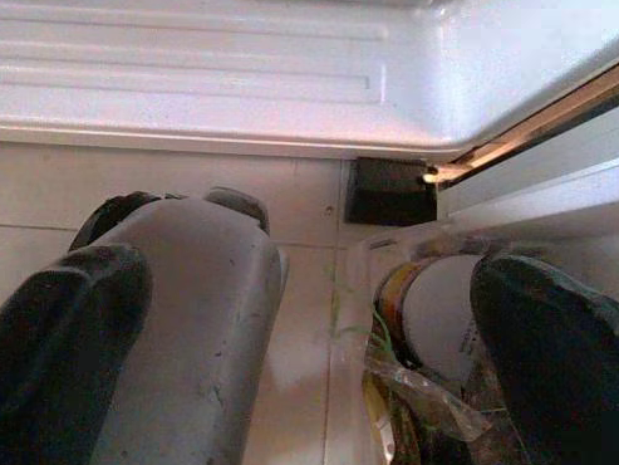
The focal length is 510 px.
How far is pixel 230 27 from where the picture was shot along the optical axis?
384mm

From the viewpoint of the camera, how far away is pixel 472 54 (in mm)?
392

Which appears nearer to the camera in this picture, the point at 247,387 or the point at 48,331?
the point at 48,331

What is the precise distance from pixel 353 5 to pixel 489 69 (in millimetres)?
112

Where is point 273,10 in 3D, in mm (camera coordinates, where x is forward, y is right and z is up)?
(384, -28, 169)

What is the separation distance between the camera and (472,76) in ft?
1.317

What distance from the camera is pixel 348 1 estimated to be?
0.386m

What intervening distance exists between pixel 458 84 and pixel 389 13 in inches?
3.31

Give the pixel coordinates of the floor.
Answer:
(305, 279)

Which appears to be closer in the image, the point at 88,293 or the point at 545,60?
the point at 88,293

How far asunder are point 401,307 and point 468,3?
0.770ft

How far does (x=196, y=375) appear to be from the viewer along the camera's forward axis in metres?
0.110

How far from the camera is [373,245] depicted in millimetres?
529

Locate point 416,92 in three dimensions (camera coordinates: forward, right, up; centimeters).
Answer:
(43.4, 9.0, 11.8)

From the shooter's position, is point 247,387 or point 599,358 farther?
point 247,387

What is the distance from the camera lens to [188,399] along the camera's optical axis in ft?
0.342

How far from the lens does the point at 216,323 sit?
0.125 metres
